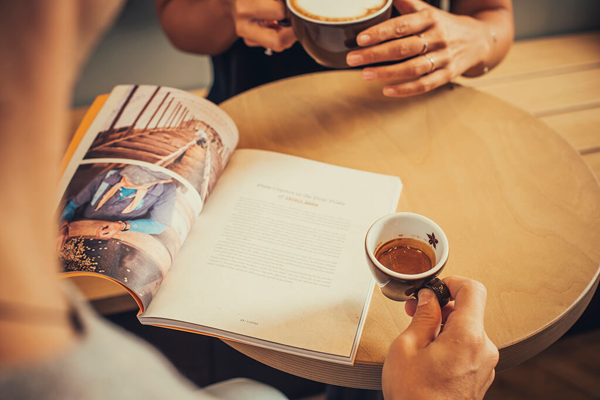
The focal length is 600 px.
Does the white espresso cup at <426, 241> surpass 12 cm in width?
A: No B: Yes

A

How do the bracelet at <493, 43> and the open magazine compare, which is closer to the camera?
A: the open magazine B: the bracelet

A

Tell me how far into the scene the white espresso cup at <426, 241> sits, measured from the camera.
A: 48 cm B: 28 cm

A

